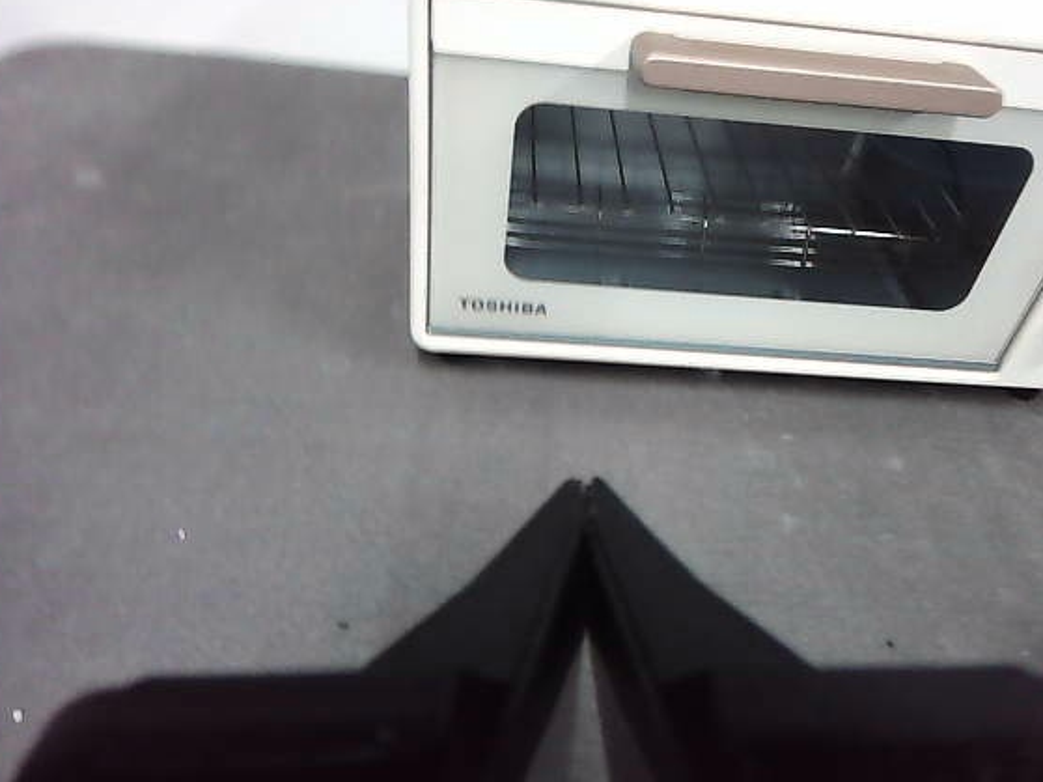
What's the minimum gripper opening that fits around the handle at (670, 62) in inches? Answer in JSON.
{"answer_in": 0.7}
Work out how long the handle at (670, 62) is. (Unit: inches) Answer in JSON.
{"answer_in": 5.3}
